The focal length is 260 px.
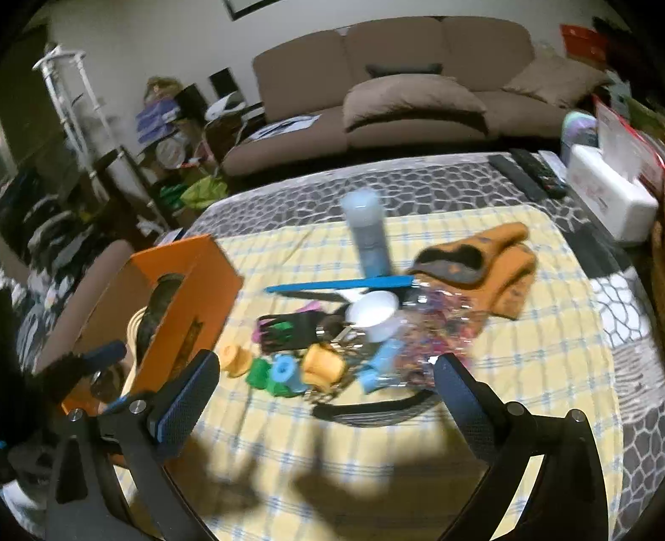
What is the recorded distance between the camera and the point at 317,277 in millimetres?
335

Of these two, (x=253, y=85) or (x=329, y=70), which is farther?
(x=253, y=85)

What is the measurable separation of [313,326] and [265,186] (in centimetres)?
49.2

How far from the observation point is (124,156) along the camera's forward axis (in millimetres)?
904

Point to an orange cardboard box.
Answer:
(185, 270)

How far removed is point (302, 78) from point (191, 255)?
1420 millimetres

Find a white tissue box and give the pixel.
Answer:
[608, 199]

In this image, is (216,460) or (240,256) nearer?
(216,460)

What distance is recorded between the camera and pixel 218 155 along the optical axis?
1092 mm

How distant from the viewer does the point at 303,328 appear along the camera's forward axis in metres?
0.227

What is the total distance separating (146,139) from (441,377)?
207.2 cm

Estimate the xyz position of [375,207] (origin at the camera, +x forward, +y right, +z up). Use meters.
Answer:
(0.214, 0.036, 0.054)

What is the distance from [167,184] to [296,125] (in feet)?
3.664

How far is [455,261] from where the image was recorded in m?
0.238

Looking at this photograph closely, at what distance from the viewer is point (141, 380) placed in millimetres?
177

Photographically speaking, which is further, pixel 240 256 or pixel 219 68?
pixel 219 68

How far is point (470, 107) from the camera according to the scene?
2.229 ft

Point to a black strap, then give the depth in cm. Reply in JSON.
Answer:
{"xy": [375, 408], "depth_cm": 17.7}

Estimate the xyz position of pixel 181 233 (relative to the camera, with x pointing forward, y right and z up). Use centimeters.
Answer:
(96.7, -63.8, 16.0)

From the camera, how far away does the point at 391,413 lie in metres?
0.171
